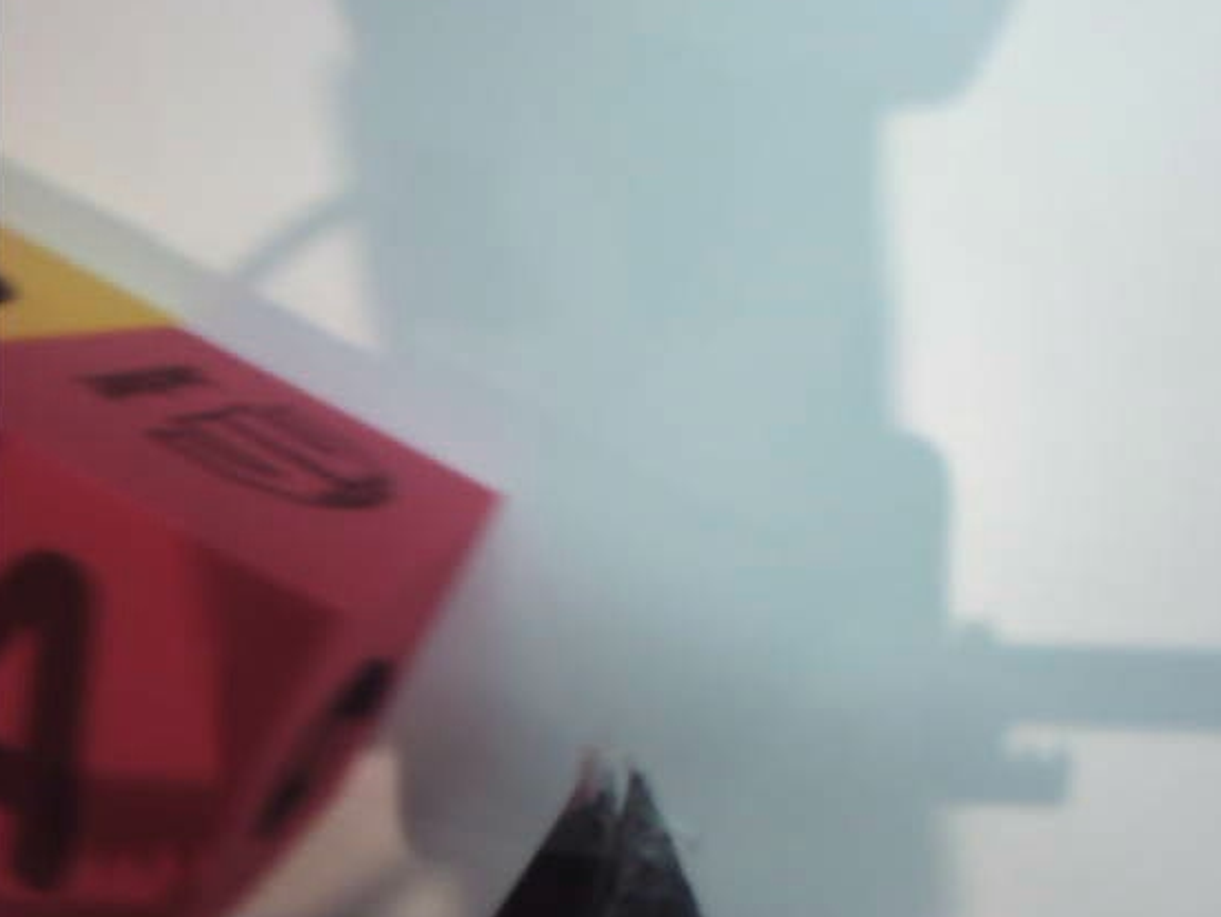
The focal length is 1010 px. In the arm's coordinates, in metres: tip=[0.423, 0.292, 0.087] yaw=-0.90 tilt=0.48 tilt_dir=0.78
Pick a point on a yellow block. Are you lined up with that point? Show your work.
Yellow block: at (61, 300)
Where the gripper would land: (670, 649)
Offset right in the image ≈ -0.074 m
Offset up in the image ≈ 0.046 m
Image right, in the arm's axes = (cos(yaw), sin(yaw)) = (cos(-0.90), sin(-0.90)) = (0.622, -0.783)
Image up, in the arm's axes = (-sin(yaw), cos(yaw)) = (0.783, 0.622)
Move = offset right × image right + offset up × image up = -0.074 × (0.622, -0.783) + 0.046 × (0.783, 0.622) = (-0.010, 0.087) m
New position = tip + move = (0.423, 0.292) + (-0.010, 0.087) = (0.413, 0.379) m
Length of the move = √((-0.010)² + 0.087²) = 0.088 m
Lined up (within 0.02 m)? 0.088 ≥ 0.02, so no
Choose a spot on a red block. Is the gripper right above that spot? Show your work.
Red block: at (223, 562)
Where the gripper would land: (670, 649)
Offset right in the image ≈ -0.035 m
Offset up in the image ≈ 0.022 m
Image right, in the arm's axes = (cos(yaw), sin(yaw)) = (cos(-0.90), sin(-0.90)) = (0.622, -0.783)
Image up, in the arm's axes = (-sin(yaw), cos(yaw)) = (0.783, 0.622)
Move = offset right × image right + offset up × image up = -0.035 × (0.622, -0.783) + 0.022 × (0.783, 0.622) = (-0.005, 0.041) m
New position = tip + move = (0.423, 0.292) + (-0.005, 0.041) = (0.418, 0.333) m
Length of the move = √((-0.005)² + 0.041²) = 0.041 m
Lined up (within 0.02 m)? 0.041 ≥ 0.02, so no
